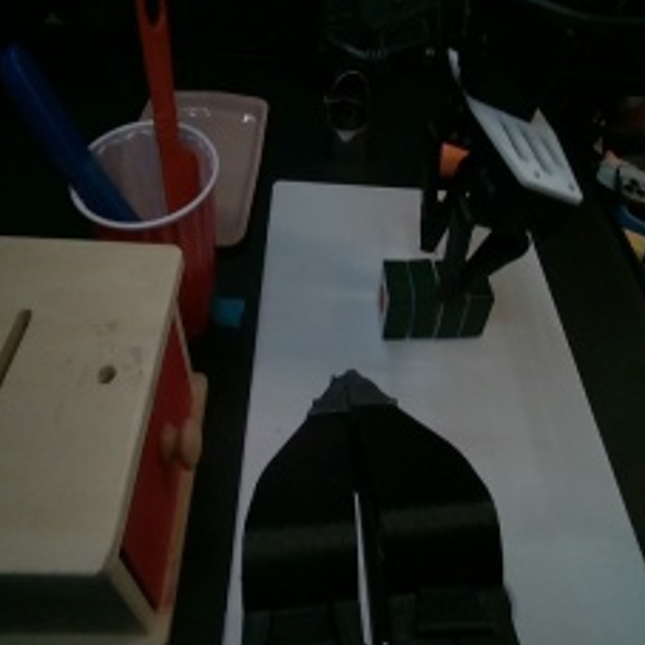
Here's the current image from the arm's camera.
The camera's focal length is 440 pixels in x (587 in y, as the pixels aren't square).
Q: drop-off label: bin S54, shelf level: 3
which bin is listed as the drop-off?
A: bin S54
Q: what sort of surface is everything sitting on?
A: it's a dark surface with a big white sheet or board laid on it.
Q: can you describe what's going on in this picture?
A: a black gripper points toward a dark green block on a white sheet, and another robot gripper is reaching onto the block from above. on the left there's a light wooden box with a red side and a round knob, plus a red cup holding a blue item and a red item. the whole scene is pretty dim.
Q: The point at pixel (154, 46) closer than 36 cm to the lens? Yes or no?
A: yes
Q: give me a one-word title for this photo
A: grippers
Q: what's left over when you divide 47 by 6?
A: the remainder is 5, since 6 times 7 is 42.
